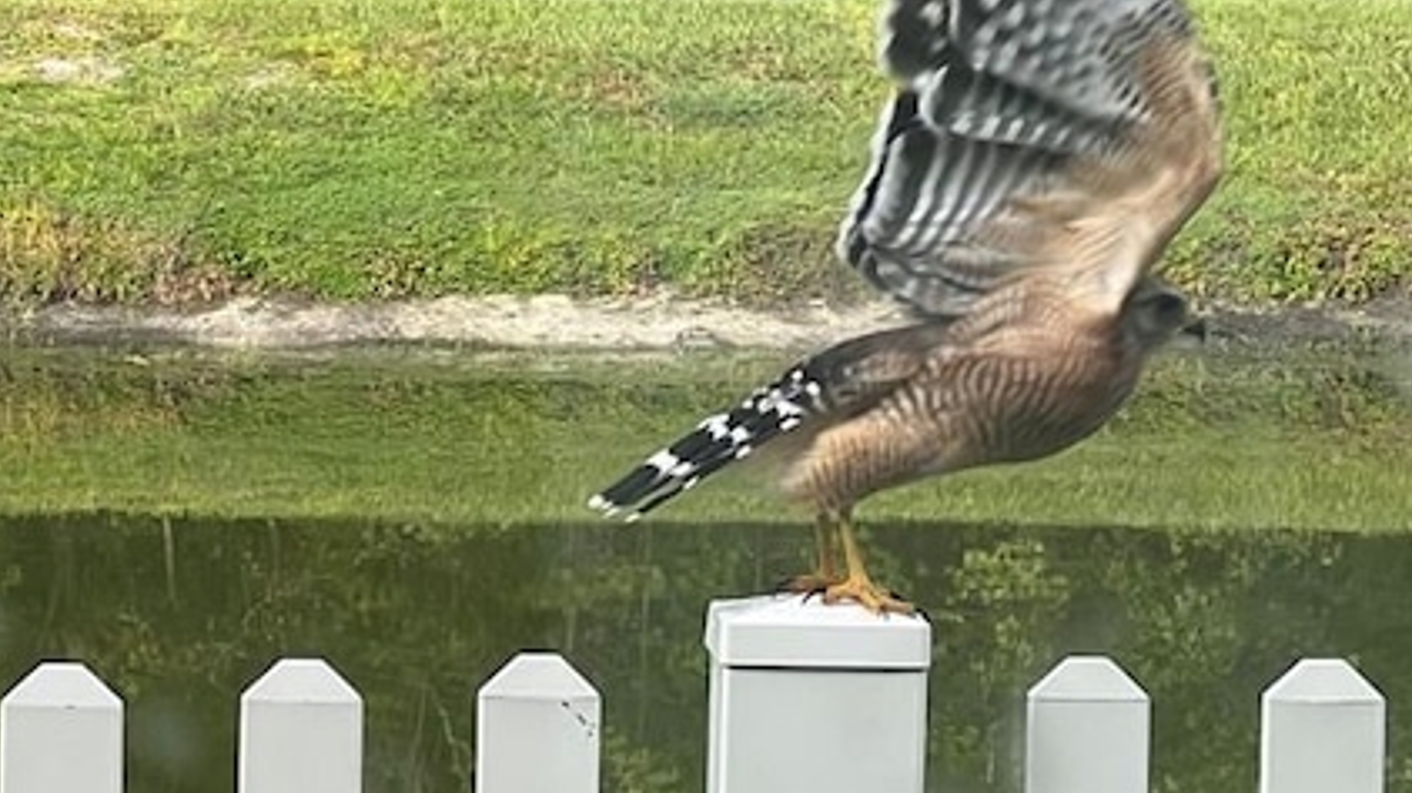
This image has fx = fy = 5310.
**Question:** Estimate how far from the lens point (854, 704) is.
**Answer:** Around 3.26 meters.

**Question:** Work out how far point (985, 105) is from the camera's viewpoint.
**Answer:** The camera is 3.43 meters from point (985, 105).

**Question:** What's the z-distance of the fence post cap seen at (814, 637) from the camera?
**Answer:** That's 3.26 meters.

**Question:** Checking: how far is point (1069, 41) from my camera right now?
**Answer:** It's about 3.40 meters away.

